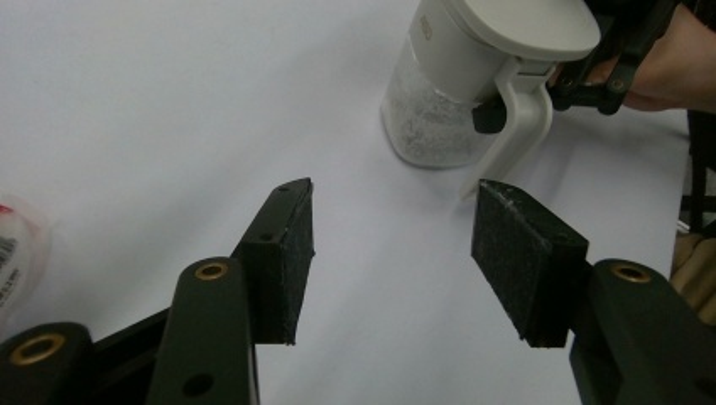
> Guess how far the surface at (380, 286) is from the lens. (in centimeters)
approx. 21.0 cm
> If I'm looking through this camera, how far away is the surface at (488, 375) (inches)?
approx. 7.9 in
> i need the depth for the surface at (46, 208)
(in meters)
approx. 0.187 m
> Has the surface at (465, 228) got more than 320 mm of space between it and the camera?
no
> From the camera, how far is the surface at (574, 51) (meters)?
approx. 0.164 m
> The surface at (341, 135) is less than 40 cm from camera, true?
yes
